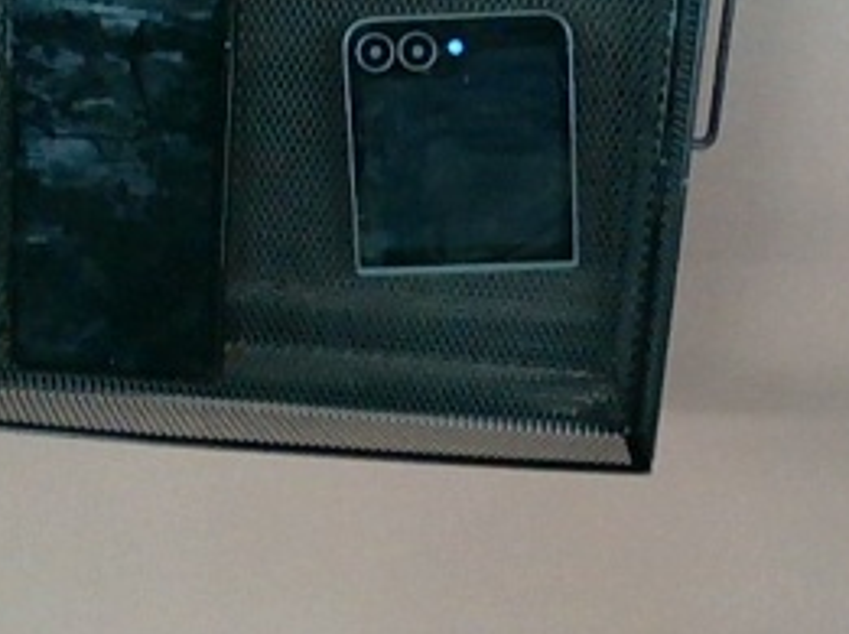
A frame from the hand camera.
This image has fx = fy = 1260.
Q: Does nudging the squarish black folded phone near 460,141 on its right side, as the camera sees it, move it farther or closer, relative to the long slim black phone near 118,134?
A: Closer
Q: If the squarish black folded phone near 460,141 and the long slim black phone near 118,134 traded places in a tray, with the long slim black phone near 118,134 moving to where the squarish black folded phone near 460,141 is, which way in the image would the long slim black phone near 118,134 move, right or left?
A: Right
